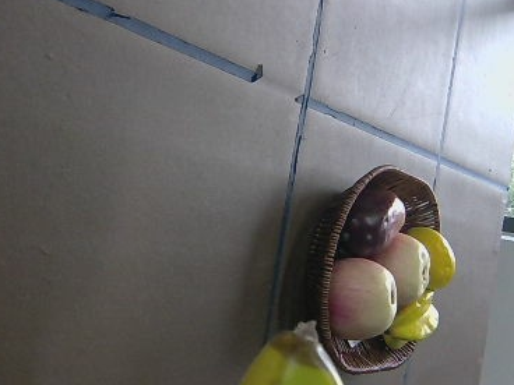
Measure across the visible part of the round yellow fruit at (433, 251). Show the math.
True span: about 7.3 cm
Edges: (424, 228), (446, 285)
Span in the image = sqrt((446 - 424)^2 + (285 - 228)^2) = 61 px
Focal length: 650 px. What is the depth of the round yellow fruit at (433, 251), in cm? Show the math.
Distance from the camera = focal length * true span / span in the image = 650 * 7.3 / 61 = 77.8 cm
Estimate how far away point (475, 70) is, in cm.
103.7
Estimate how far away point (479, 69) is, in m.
1.049
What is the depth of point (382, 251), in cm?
68.5
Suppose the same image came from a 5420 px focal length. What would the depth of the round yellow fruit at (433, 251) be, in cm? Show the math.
Distance from the camera = focal length * true span / span in the image = 5420 * 7.3 / 61 = 648.6 cm
